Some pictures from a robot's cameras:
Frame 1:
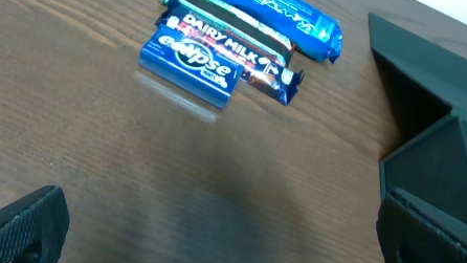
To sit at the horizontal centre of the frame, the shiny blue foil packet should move left.
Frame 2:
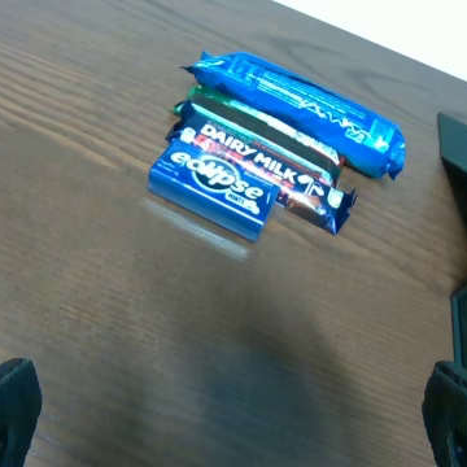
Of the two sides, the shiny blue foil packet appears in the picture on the right.
